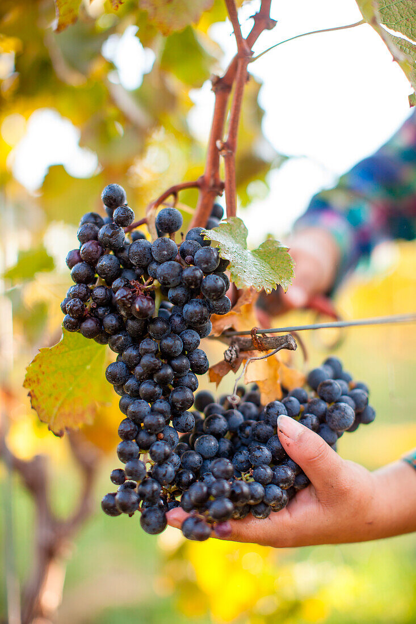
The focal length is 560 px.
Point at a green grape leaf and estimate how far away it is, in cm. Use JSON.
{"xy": [68, 382], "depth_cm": 36.5}
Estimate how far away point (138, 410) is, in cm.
29.7
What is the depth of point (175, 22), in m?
0.371
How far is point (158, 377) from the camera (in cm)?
30.1
